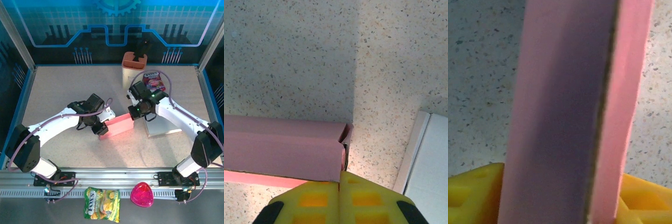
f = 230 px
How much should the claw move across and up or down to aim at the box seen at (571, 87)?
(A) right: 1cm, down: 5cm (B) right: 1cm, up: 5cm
(B) right: 1cm, up: 5cm
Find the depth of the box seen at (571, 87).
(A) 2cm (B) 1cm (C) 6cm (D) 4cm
(C) 6cm
